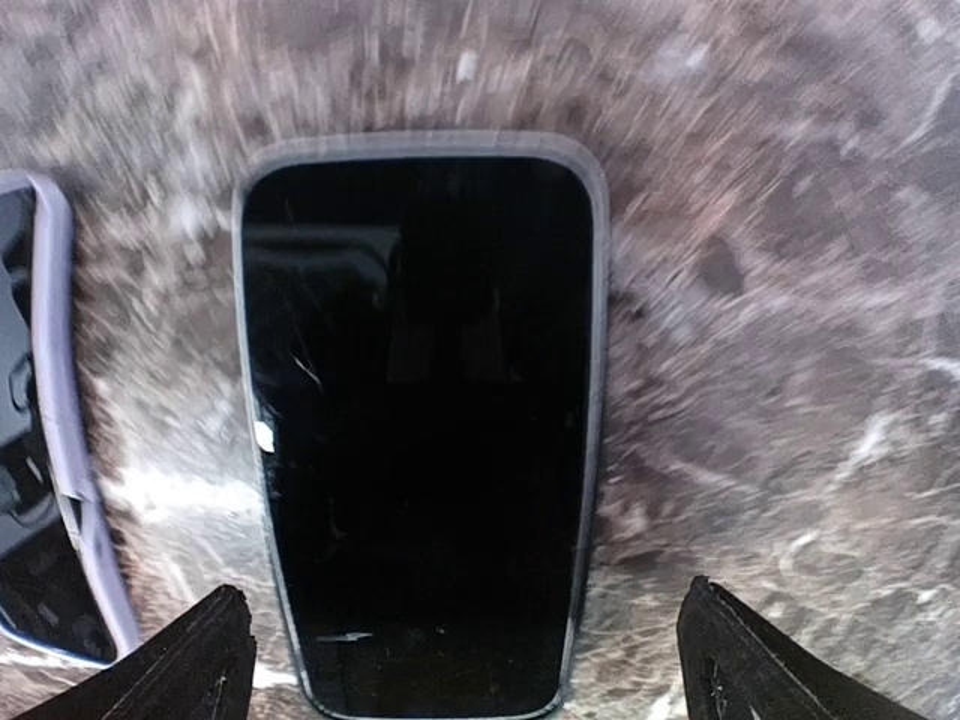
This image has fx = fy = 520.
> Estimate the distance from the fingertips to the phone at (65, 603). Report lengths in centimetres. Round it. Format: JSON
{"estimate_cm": 13}
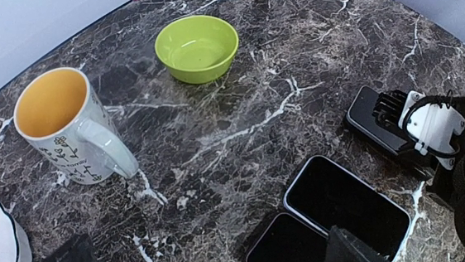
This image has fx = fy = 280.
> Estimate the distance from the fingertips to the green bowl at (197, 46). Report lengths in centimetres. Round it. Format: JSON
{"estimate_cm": 36}
